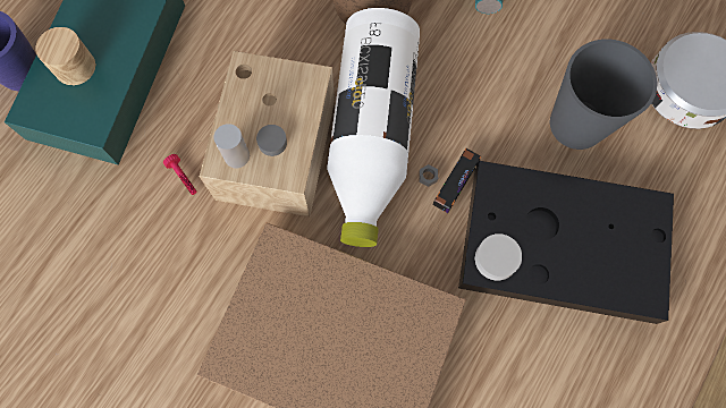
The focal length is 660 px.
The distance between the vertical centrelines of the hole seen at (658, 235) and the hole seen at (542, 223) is 10 centimeters.
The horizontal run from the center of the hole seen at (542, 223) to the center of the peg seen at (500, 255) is 5 centimeters.
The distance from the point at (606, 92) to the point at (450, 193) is 17 centimeters.
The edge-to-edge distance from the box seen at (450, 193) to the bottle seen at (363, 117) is 3 centimeters.
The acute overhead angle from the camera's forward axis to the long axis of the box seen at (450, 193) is 30 degrees.
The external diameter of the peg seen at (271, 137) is 2 centimeters.
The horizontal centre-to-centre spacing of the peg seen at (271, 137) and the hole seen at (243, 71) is 7 centimeters.
